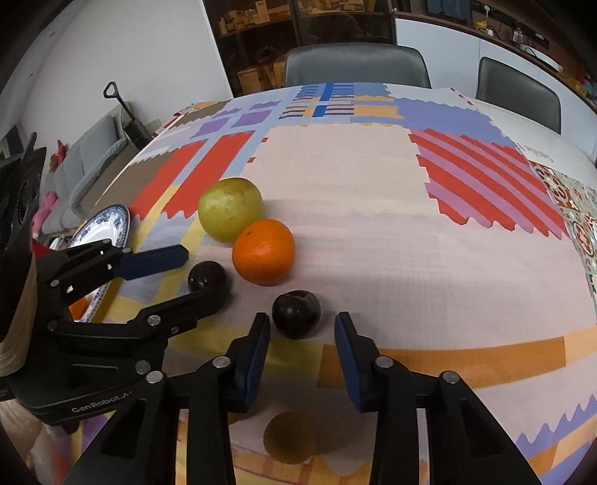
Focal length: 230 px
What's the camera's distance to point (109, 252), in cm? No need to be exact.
12 centimeters
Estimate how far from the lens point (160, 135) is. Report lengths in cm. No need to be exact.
45 centimeters
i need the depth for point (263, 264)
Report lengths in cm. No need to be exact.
13 centimeters
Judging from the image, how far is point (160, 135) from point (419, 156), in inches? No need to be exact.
23 inches
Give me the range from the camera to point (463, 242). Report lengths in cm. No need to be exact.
14 centimeters
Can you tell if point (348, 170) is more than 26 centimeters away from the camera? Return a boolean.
false
